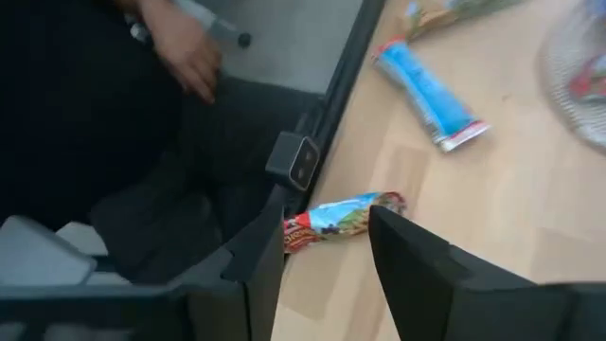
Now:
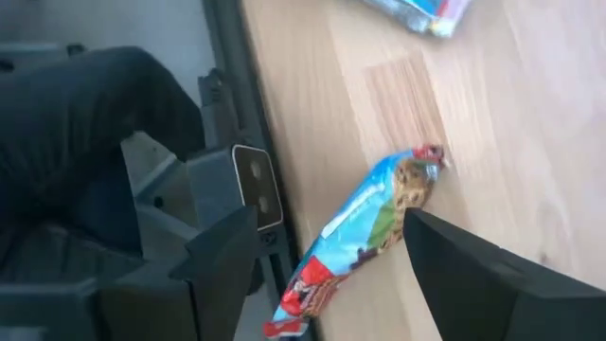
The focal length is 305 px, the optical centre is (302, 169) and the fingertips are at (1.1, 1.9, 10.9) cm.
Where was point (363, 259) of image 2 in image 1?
[330, 230]
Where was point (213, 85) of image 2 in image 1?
[315, 106]
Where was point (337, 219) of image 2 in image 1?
[331, 203]
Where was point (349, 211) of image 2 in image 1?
[340, 203]
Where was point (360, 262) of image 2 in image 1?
[327, 231]
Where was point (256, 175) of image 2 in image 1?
[307, 158]
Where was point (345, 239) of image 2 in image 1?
[328, 214]
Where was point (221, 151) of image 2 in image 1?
[299, 135]
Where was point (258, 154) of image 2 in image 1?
[313, 150]
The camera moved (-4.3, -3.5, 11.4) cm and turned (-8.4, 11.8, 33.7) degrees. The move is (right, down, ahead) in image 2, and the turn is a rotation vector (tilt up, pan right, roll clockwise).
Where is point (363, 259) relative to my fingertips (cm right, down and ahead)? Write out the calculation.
In image 1: (330, 230)
Lens distortion: small
Without the rotation = (330, 230) rotated by (8.4, -11.8, -33.7) degrees = (286, 179)
Shift in y = 179 - 259 = -80 px
Pixels from centre = 179 - 169 = 10 px
Depth = (focal length * move down - pixels from centre * move ahead) / shift = (305 * (-3.5) - 10 * 11.4) / (-80) = (-1067.5 - 114) / (-80) = -1181.5 / (-80) = 14.8 cm
Right of the camera = (x - centre x) * depth / focal length = (363 - 302) * 14.8 / 305 = 3.0 cm
Down from the camera = (y - centre y) * depth / focal length = (259 - 169) * 14.8 / 305 = 4.4 cm
From the fingertips = (right, down, depth) - fingertips = (3.0, 4.4, 14.8) - (1.1, 1.9, 10.9) = (1.9, 2.5, 3.9) cm
Between the fingers? no
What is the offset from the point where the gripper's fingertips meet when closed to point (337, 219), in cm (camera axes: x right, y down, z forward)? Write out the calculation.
In image 1: (331, 203)
Lens distortion: small
Without the rotation = (331, 203) rotated by (8.4, -11.8, -33.7) degrees = (273, 157)
Shift in x = 273 - 337 = -64 px
Pixels from centre = 273 - 302 = -29 px
Depth = (focal length * move right - pixels from centre * move ahead) / shift = (305 * (-4.3) - (-29) * 11.4) / (-64) = (-1311.5 - (-330.6)) / (-64) = -980.9 / (-64) = 15.3 cm
Right of the camera = (x - centre x) * depth / focal length = (337 - 302) * 15.3 / 305 = 1.8 cm
Down from the camera = (y - centre y) * depth / focal length = (219 - 169) * 15.3 / 305 = 2.5 cm
From the fingertips = (right, down, depth) - fingertips = (1.8, 2.5, 15.3) - (1.1, 1.9, 10.9) = (0.7, 0.6, 4.4) cm
Between the fingers? no
